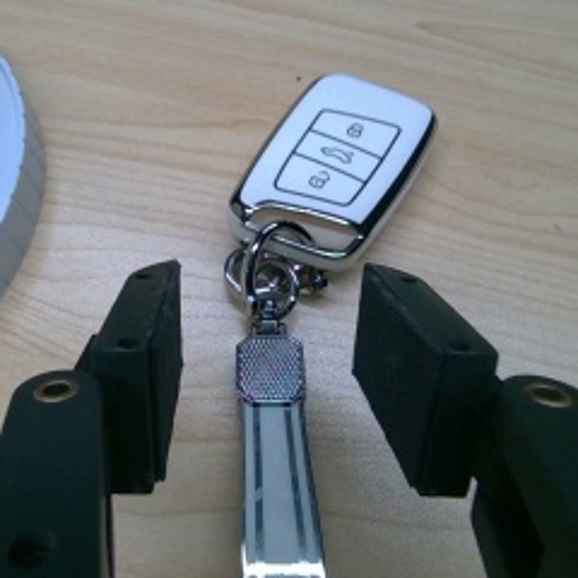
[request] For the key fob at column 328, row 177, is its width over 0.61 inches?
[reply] yes
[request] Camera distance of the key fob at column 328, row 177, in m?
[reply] approximately 0.136 meters
